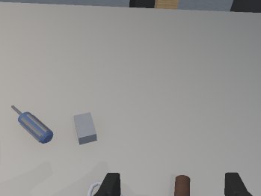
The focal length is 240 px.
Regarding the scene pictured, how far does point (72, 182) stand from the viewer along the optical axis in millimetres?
340

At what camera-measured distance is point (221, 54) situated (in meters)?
0.58

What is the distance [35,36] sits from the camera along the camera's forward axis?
0.59 m

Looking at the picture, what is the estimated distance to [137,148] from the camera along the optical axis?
37.9 cm

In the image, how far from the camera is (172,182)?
339 millimetres

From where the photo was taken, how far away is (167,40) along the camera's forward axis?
2.031 feet

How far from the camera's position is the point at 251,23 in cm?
73.5

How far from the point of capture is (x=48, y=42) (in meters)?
0.58

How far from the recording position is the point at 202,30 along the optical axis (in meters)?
0.68
